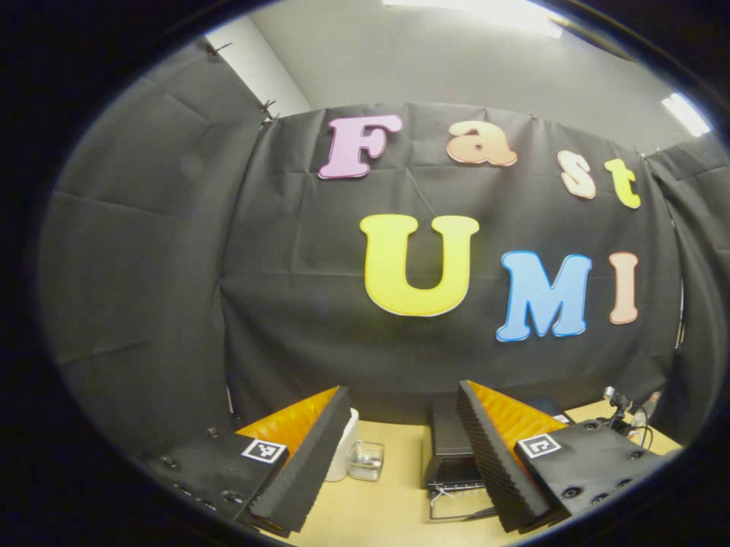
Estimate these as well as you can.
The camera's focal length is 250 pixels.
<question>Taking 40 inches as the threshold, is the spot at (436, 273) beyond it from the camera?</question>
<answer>No</answer>
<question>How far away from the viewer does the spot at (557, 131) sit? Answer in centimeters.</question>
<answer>About 61 centimeters</answer>
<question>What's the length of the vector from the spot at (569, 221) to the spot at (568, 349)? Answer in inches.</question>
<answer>About 20 inches</answer>
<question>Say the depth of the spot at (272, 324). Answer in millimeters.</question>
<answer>About 739 millimeters</answer>
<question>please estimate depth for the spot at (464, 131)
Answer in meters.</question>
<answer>About 0.71 meters</answer>
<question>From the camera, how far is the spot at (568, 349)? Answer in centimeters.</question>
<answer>About 57 centimeters</answer>
